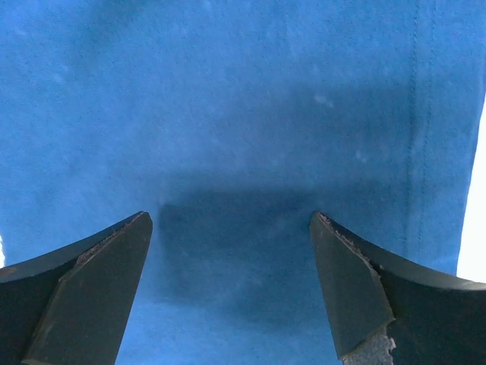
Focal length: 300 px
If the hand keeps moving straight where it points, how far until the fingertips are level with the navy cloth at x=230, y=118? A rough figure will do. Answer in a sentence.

To be level with the navy cloth at x=230, y=118, the gripper must still advance 3 cm.

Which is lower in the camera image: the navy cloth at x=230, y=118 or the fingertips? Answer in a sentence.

The fingertips are lower in the camera image.

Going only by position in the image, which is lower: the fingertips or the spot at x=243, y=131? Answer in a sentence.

In the image, the fingertips appear lower than the spot at x=243, y=131.

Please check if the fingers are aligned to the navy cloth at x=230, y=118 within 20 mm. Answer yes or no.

No.

